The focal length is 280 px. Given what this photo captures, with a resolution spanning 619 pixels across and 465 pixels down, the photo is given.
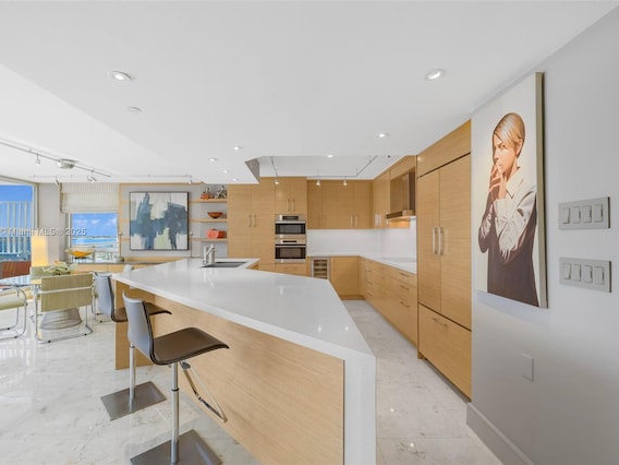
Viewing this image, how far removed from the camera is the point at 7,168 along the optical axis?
15.4 feet

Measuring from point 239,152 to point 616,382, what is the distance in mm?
3133

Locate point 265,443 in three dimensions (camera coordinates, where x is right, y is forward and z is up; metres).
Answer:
(-0.25, 1.56, -1.19)

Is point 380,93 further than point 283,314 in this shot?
Yes

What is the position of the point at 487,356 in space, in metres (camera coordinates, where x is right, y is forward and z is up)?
(1.21, 1.97, -0.85)

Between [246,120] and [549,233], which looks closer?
[549,233]

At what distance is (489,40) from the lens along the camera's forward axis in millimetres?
1312

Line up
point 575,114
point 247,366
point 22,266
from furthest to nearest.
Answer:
point 22,266 → point 247,366 → point 575,114

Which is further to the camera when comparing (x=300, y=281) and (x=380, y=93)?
(x=300, y=281)

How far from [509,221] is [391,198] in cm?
311

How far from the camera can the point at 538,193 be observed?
4.96 ft

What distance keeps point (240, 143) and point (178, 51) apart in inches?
57.3

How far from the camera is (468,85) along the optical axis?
5.64 ft

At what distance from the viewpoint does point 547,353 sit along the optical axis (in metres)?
1.51

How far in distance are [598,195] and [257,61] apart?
167 centimetres

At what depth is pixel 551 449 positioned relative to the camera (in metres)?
1.48

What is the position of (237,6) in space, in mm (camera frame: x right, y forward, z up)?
(-284, 1062, 874)

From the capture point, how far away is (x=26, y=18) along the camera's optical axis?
104cm

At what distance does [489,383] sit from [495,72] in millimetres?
1940

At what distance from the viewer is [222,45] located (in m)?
1.27

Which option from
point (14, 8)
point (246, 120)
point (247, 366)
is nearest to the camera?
point (14, 8)

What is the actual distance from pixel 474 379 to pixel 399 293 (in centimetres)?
168

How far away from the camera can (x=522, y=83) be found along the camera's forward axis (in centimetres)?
160
